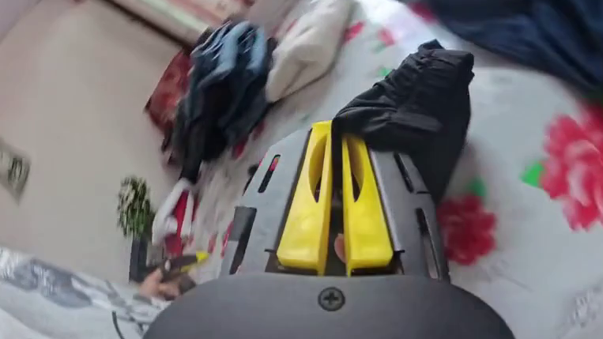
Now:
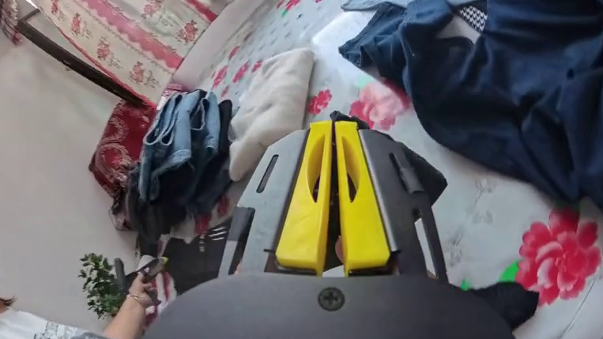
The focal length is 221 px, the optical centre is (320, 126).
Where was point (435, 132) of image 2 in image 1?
[454, 26]
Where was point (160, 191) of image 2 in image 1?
[203, 107]
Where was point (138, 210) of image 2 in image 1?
[181, 137]
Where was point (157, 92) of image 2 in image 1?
hidden
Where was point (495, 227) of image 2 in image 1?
[515, 118]
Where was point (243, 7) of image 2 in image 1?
out of view
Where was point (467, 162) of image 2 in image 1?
[484, 57]
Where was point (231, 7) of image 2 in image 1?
out of view
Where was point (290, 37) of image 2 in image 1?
out of view
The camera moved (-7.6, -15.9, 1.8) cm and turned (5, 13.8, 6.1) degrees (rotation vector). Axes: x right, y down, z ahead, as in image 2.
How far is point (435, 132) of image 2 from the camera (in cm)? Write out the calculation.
Match in image 1: (454, 26)
Lens distortion: too large to triangulate
Depth by eye ≈ 33.1 cm
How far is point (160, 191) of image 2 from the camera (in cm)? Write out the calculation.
Match in image 1: (203, 107)
Lens distortion: too large to triangulate
Depth by eye ≈ 63.6 cm
